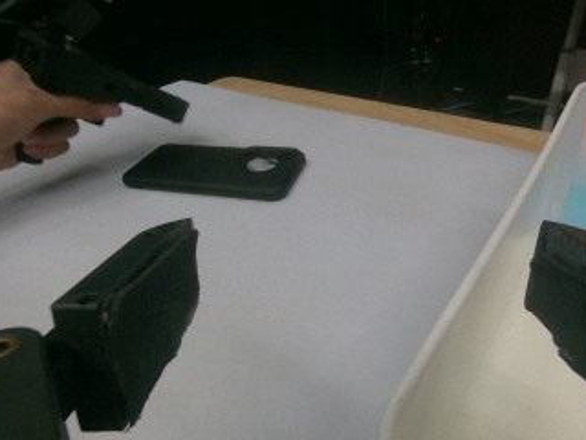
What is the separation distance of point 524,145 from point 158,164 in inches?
14.77

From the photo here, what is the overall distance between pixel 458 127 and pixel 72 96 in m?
0.396

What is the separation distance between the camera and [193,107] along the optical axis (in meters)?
0.549

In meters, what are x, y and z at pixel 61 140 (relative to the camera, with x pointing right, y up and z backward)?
(-0.209, 0.072, -0.374)

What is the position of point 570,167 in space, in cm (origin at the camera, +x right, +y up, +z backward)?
(17.9, 3.4, -24.4)

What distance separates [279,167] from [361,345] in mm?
194

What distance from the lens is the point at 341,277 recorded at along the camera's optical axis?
255mm

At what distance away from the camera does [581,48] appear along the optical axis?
1.299 meters

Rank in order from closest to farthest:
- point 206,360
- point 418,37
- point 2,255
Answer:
1. point 206,360
2. point 2,255
3. point 418,37

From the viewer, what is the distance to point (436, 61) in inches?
72.07

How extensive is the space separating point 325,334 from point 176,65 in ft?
4.371

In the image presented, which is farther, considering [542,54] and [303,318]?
[542,54]

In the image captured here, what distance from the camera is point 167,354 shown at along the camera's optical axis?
8.1cm

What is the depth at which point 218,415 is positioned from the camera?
0.193 metres

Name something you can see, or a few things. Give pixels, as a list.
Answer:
- white tray (484, 303)

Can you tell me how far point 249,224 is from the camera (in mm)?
315

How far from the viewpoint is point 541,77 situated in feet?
5.378

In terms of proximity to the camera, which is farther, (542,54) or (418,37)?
(418,37)
